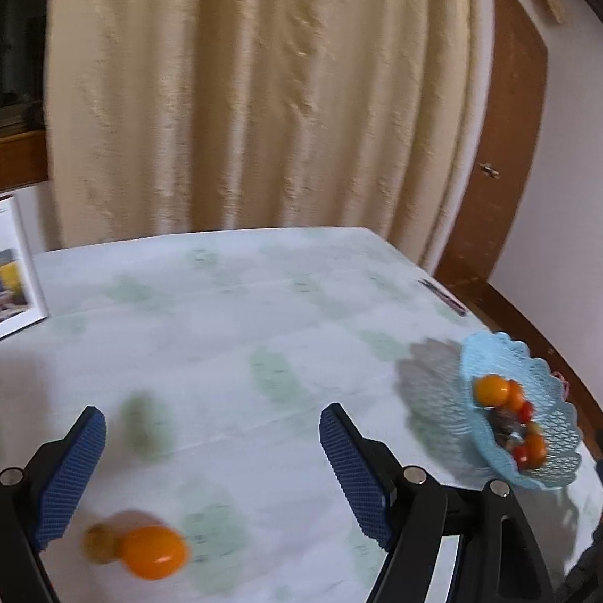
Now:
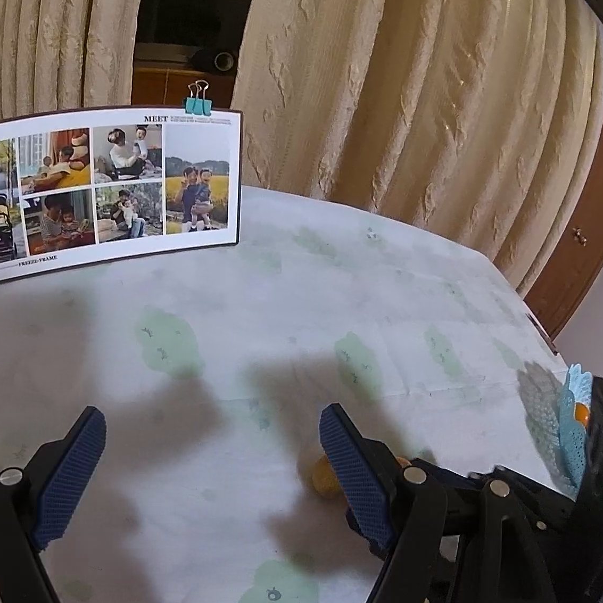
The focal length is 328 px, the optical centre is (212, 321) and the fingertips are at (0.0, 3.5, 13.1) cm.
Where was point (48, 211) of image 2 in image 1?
out of view
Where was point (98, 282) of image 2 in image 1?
out of view
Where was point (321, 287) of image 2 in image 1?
[121, 342]
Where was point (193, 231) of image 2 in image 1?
[2, 320]
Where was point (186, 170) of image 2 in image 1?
out of view
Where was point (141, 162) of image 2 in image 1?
out of view
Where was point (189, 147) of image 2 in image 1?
out of view
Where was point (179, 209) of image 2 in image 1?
out of view
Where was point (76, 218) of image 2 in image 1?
out of view
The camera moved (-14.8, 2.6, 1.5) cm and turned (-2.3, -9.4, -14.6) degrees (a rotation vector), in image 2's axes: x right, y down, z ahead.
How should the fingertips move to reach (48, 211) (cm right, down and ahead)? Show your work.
Same point in image 1: out of view, so can't triangulate
Depth ≈ 24.7 cm
Right of the camera ≈ -14.3 cm
Down from the camera ≈ -9.6 cm
From the fingertips = (right, down, depth) - fingertips = (-14.3, -9.6, 24.7) - (0.0, 3.5, 13.1) = (-14.3, -13.1, 11.6) cm
Would closing now pinch that exact spot? no
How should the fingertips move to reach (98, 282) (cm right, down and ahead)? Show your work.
Same point in image 1: out of view, so can't triangulate
Depth ≈ 27.4 cm
Right of the camera ≈ -10.0 cm
Down from the camera ≈ -3.4 cm
From the fingertips = (right, down, depth) - fingertips = (-10.0, -3.4, 27.4) - (0.0, 3.5, 13.1) = (-10.0, -6.9, 14.3) cm
Would closing now pinch that exact spot? no
